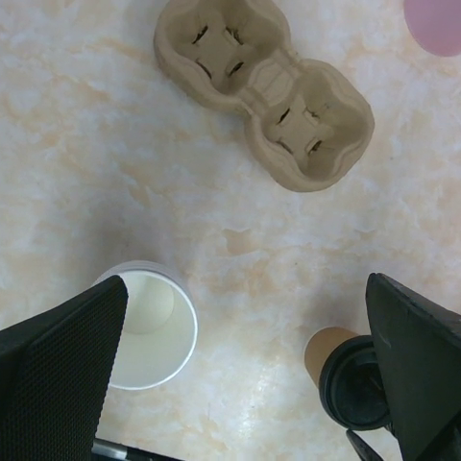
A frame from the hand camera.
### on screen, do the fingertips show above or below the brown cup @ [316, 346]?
above

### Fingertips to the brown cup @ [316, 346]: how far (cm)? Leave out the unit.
31.0

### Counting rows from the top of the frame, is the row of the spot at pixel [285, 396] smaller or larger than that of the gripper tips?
larger

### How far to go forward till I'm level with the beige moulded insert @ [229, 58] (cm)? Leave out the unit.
30.1

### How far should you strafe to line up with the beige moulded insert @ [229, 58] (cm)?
left: 1.7

